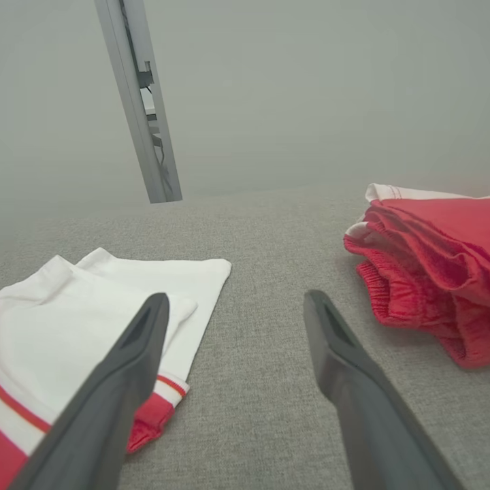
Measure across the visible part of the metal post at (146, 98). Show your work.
Real span ≈ 7.0 cm
Edges: (122, 103), (161, 95)
Span in the image = sqrt((161 - 122)^2 + (103 - 95)^2) = 40 px
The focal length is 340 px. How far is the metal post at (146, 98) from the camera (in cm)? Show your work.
Distance = focal length * real span / span in the image = 340 * 7.0 / 40 = 59.5 cm
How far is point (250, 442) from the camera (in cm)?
15.5
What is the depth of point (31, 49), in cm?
54.1
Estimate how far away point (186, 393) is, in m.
0.177
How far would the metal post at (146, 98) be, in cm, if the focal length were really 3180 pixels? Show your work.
Distance = focal length * real span / span in the image = 3180 * 7.0 / 40 = 556.5 cm
